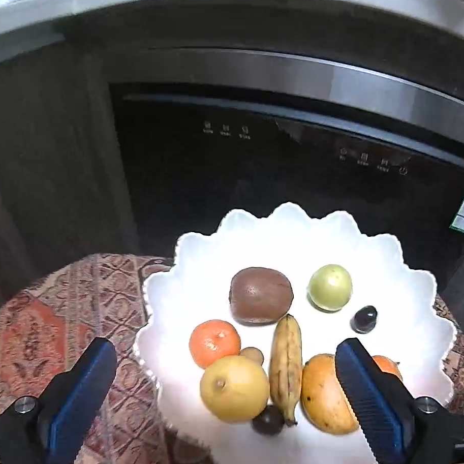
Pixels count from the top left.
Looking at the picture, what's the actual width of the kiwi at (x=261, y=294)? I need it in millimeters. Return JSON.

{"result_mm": 61}

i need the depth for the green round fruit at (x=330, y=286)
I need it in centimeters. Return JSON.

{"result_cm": 29.7}

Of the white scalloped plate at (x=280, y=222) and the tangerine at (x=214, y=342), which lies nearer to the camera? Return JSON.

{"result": "tangerine"}

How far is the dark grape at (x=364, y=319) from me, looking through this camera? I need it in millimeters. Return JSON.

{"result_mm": 287}

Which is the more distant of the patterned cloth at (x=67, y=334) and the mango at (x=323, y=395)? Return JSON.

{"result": "patterned cloth"}

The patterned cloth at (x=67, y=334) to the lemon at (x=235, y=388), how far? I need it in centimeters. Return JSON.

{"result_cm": 20.7}

